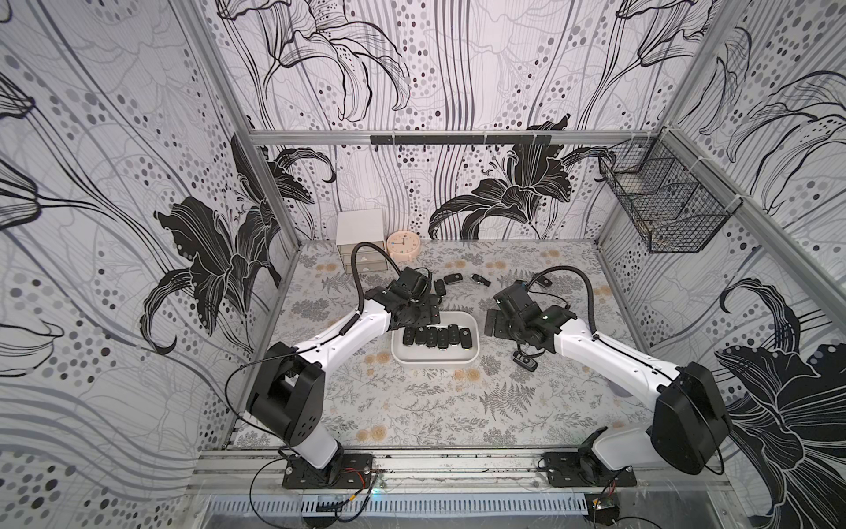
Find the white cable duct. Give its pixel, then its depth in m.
(218, 506), 0.720 m
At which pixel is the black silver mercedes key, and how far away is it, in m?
(476, 277), 1.110 m
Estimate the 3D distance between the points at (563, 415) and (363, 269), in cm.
74.4
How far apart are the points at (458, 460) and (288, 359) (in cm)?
51.8
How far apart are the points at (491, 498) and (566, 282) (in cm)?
69.4
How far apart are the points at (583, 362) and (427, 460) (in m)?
0.463
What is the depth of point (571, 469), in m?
0.741
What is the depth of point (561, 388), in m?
0.880
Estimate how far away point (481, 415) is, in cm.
83.5
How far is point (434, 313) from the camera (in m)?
0.808
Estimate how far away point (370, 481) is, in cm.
73.9
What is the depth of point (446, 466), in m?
0.763
